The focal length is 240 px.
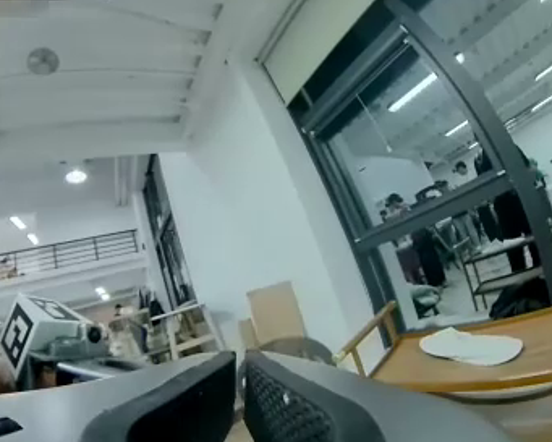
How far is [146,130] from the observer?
2.176 meters

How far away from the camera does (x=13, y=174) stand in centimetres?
337.0

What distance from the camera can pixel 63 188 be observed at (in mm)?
4530

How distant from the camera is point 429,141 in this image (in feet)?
3.737

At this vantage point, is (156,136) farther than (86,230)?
No

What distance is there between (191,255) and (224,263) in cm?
87.7

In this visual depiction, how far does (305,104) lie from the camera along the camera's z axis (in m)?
1.601

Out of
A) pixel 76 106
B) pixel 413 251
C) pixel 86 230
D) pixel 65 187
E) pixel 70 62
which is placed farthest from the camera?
pixel 86 230

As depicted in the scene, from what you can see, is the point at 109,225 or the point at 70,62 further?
the point at 109,225

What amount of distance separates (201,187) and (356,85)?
1.695 m

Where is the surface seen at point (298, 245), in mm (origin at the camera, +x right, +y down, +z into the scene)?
(132, 139, 1408)

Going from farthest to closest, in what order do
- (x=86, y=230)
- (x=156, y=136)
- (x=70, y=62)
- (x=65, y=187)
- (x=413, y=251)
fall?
(x=86, y=230) → (x=65, y=187) → (x=413, y=251) → (x=156, y=136) → (x=70, y=62)

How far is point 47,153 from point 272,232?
2116 mm

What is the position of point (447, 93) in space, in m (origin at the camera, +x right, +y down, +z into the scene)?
(0.834, -0.609, 1.008)

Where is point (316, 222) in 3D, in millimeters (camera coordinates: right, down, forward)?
(223, 8, 1351)

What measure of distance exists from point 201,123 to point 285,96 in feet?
3.123

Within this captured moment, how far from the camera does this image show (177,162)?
2861mm

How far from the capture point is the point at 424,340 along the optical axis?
667mm

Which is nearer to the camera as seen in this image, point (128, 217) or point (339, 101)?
point (339, 101)

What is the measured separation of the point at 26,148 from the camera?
1.498 metres

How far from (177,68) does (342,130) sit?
1459mm

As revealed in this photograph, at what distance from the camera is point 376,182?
4.762 feet

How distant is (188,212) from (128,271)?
421.0 centimetres
